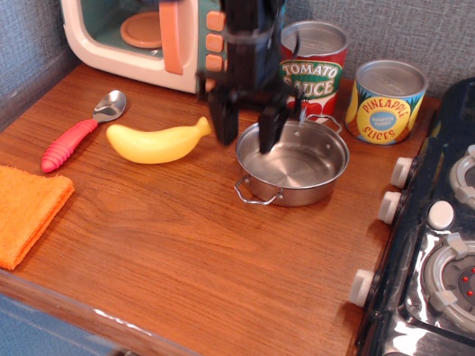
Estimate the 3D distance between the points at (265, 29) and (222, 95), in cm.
7.4
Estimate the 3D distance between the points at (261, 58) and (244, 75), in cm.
2.0
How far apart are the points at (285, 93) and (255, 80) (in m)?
0.027
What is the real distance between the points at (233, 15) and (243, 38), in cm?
1.9
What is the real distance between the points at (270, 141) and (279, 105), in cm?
3.3
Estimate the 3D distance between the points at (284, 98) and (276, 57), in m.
0.037
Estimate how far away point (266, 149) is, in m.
0.479
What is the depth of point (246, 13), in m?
0.416
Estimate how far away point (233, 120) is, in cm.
50.4
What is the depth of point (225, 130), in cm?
49.6
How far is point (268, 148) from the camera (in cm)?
47.7
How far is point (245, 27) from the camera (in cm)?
42.3
